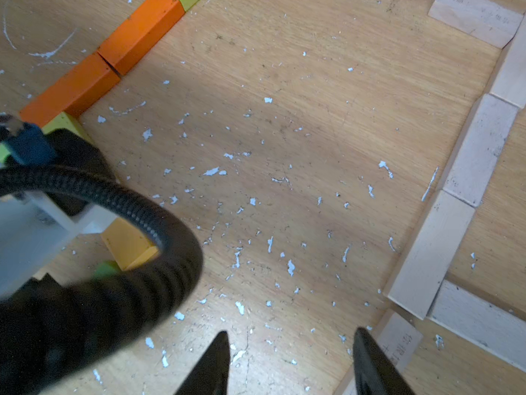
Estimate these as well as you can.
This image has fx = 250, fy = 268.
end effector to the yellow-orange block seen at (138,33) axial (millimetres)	220
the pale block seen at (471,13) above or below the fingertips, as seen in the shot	above
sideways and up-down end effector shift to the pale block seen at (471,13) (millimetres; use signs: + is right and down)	(169, -129)
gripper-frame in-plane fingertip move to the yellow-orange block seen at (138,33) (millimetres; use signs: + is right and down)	(-143, -115)
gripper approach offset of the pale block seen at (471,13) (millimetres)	215
